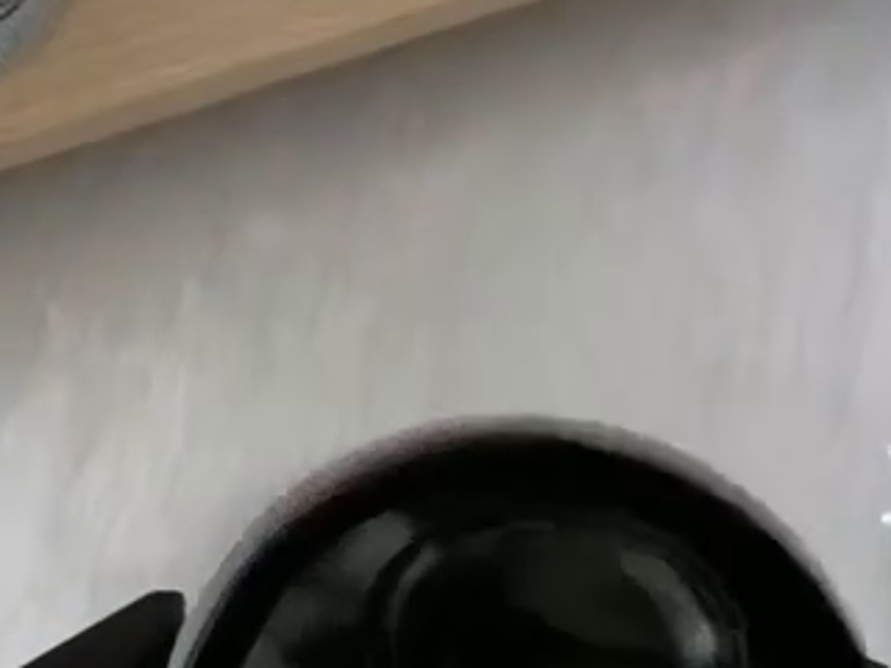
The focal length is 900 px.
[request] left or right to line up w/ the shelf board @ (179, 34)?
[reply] left
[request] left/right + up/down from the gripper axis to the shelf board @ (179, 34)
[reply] left 1.7 inches and up 3.0 inches
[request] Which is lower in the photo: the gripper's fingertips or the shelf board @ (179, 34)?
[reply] the gripper's fingertips
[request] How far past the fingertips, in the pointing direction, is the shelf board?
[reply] ~4.0 inches
